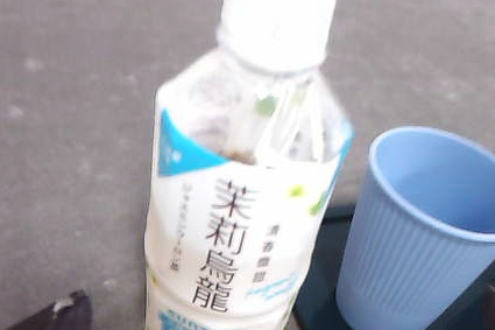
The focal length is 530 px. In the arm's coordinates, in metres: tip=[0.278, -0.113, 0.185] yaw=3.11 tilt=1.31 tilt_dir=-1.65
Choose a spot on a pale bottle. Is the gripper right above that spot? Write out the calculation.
Pale bottle: pixel (240, 234)
Where the gripper would land: below the picture
Offset right in the picture ≈ -0.013 m
Offset up in the picture ≈ 0.041 m
Picture right, in the arm's axes = (cos(yaw), sin(yaw)) = (cos(3.11), sin(3.11)) = (-1.000, 0.032)
Picture up, in the arm's axes = (-sin(yaw), cos(yaw)) = (-0.032, -1.000)
Move = offset right × picture right + offset up × picture up = -0.013 × (-1.000, 0.032) + 0.041 × (-0.032, -1.000) = (0.012, -0.041) m
New position = tip + move = (0.278, -0.113) + (0.012, -0.041) = (0.290, -0.154) m
Distance to move = √(0.012² + (-0.041)²) = 0.043 m
Lined up (within 0.02 m)? 0.043 ≥ 0.02, so no
